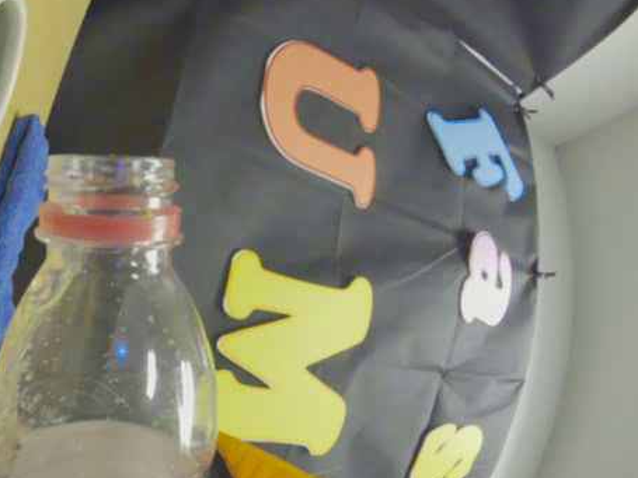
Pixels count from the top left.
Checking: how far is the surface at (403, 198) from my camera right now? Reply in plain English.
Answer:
1009 millimeters, roughly.
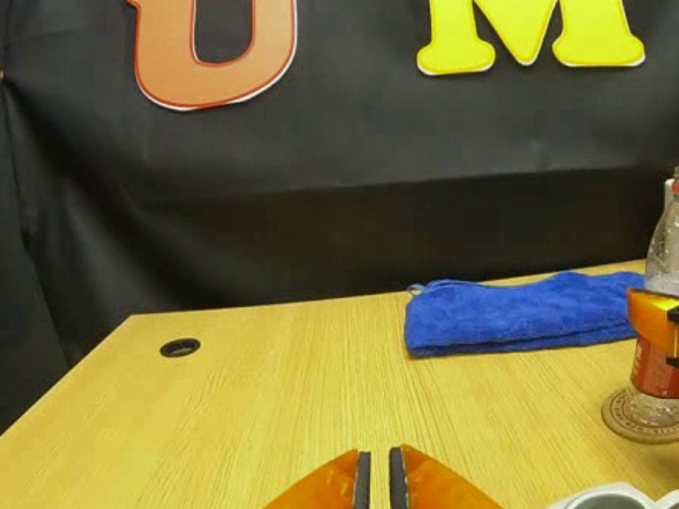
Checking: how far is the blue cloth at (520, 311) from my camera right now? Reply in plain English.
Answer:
487 millimeters, roughly.
